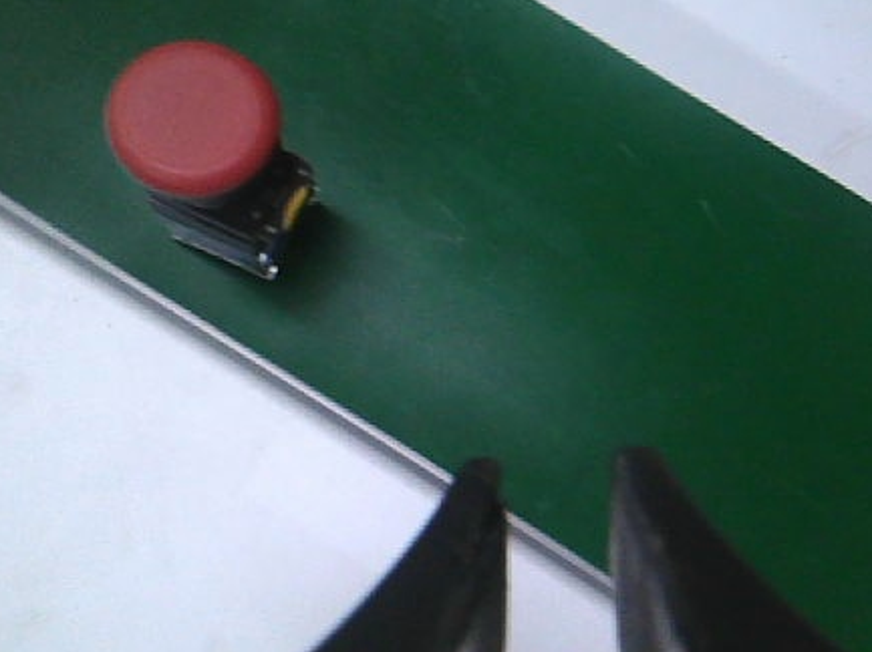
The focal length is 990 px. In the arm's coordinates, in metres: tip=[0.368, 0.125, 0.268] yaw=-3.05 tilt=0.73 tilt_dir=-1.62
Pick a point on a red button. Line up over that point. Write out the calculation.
Red button: pixel (192, 109)
Going straight down, the gripper lands at: (503, 598)
Offset right in the image ≈ -0.075 m
Offset up in the image ≈ 0.101 m
Image right, in the arm's axes = (cos(yaw), sin(yaw)) = (cos(-3.05), sin(-3.05)) = (-0.996, -0.091)
Image up, in the arm's axes = (-sin(yaw), cos(yaw)) = (0.091, -0.996)
Move = offset right × image right + offset up × image up = -0.075 × (-0.996, -0.091) + 0.101 × (0.091, -0.996) = (0.084, -0.094) m
New position = tip + move = (0.368, 0.125) + (0.084, -0.094) = (0.452, 0.031) m
Length of the move = √(0.084² + (-0.094)²) = 0.126 m
Lined up to begin with (within 0.02 m)? 0.126 ≥ 0.02, so no
